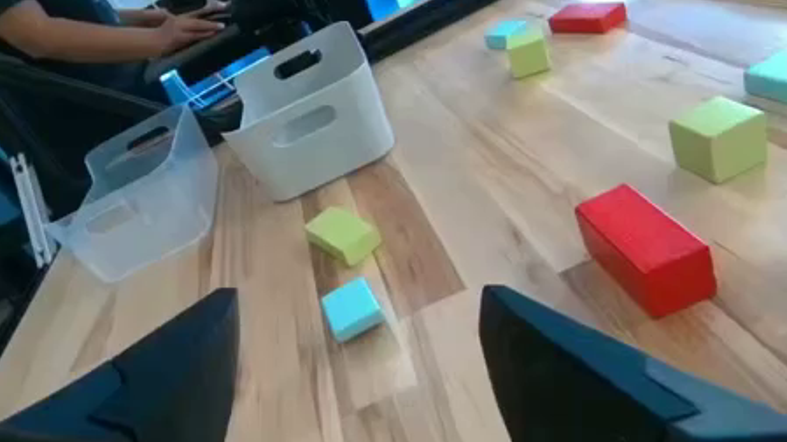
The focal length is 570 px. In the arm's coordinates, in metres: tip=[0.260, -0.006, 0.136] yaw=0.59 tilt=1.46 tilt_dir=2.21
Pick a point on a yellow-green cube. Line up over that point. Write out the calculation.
Yellow-green cube: pixel (719, 134)
Going straight down, the gripper lands: below the image
Error right in the image ≈ 0.163 m
Error up in the image ≈ 0.186 m
Image right, in the arm's axes = (cos(yaw), sin(yaw)) = (cos(0.59), sin(0.59)) = (0.831, 0.556)
Image up, in the arm's axes = (-sin(yaw), cos(yaw)) = (-0.556, 0.831)
Move = error right × image right + error up × image up = 0.163 × (0.831, 0.556) + 0.186 × (-0.556, 0.831) = (0.032, 0.245) m
Target = tip + move = (0.260, -0.006) + (0.032, 0.245) = (0.292, 0.239) m
Length of the move = √(0.032² + 0.245²) = 0.247 m
Lined up to begin with (within 0.02 m)? 0.247 ≥ 0.02, so no
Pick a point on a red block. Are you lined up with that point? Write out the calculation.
Red block: pixel (642, 246)
Going straight down, the gripper lands: below the image
Error right in the image ≈ 0.095 m
Error up in the image ≈ 0.130 m
Image right, in the arm's axes = (cos(yaw), sin(yaw)) = (cos(0.59), sin(0.59)) = (0.831, 0.556)
Image up, in the arm's axes = (-sin(yaw), cos(yaw)) = (-0.556, 0.831)
Move = error right × image right + error up × image up = 0.095 × (0.831, 0.556) + 0.130 × (-0.556, 0.831) = (0.007, 0.161) m
Target = tip + move = (0.260, -0.006) + (0.007, 0.161) = (0.267, 0.155) m
Length of the move = √(0.007² + 0.161²) = 0.161 m
Lined up (within 0.02 m)? 0.161 ≥ 0.02, so no
